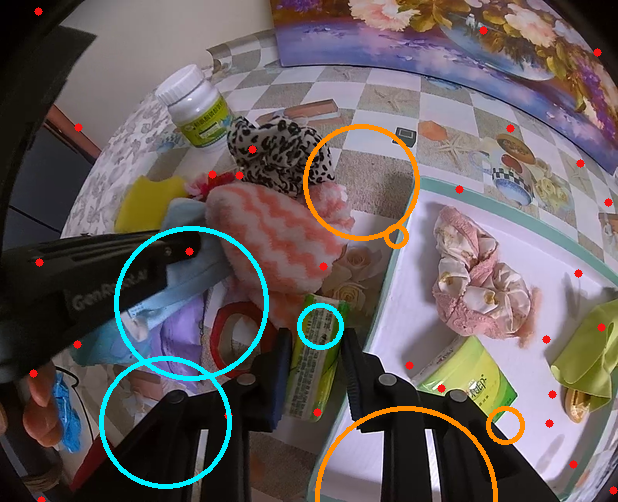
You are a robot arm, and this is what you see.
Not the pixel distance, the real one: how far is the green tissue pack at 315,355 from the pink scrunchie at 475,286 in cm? 10.1cm.
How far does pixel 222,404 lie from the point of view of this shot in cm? 6.2cm.
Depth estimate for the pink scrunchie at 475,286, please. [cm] 11.8cm.
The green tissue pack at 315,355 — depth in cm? 10.7cm.
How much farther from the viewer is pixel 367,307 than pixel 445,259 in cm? 2.8cm.
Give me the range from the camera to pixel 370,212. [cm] 17.4cm.
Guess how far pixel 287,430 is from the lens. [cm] 14.5cm.
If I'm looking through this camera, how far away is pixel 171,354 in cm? 14.6cm.
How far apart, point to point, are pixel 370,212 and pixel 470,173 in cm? 10.5cm.
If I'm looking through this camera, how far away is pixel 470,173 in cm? 16.4cm.
